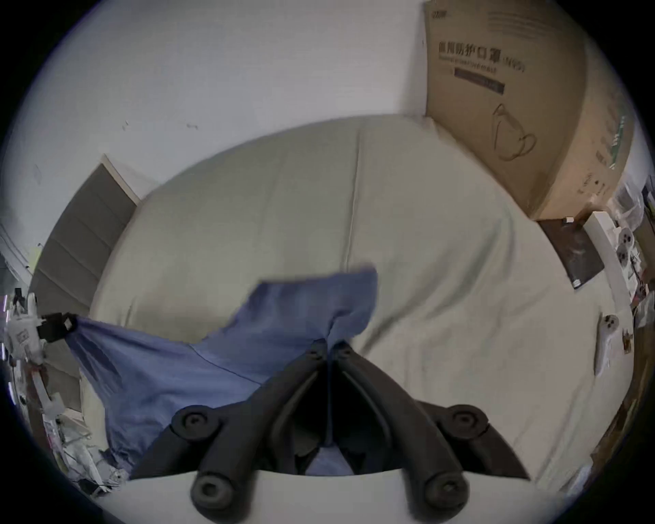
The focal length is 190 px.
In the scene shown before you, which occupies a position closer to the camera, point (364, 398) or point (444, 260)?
point (364, 398)

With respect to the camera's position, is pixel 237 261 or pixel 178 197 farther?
pixel 178 197

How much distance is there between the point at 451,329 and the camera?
19.7cm

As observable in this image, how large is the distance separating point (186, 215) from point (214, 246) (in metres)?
0.212

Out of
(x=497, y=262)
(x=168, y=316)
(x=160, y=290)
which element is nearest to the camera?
(x=497, y=262)

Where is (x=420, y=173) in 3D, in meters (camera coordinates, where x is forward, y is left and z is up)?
(0.350, -0.197, 0.187)

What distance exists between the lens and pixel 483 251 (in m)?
0.239

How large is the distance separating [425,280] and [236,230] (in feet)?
1.108

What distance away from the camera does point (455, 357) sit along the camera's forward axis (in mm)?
180

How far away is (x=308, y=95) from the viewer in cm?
52.0

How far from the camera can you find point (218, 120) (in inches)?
21.18

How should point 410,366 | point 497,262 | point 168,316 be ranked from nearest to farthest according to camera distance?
point 410,366
point 497,262
point 168,316

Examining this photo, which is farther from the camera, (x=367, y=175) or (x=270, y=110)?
(x=270, y=110)

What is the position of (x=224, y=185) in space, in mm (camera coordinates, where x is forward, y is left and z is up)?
(463, 287, 214)

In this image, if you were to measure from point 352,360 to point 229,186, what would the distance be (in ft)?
1.708

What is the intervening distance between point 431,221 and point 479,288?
5.17 inches

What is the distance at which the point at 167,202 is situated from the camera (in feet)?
1.738

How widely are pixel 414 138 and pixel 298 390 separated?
60.4cm

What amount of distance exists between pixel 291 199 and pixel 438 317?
32.4 centimetres

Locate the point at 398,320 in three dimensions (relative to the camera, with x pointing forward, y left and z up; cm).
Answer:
(21.8, -8.6, -7.0)

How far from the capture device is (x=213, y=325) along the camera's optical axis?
0.832 feet

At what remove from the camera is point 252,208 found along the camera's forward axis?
375 millimetres

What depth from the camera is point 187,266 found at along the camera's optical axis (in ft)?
1.077
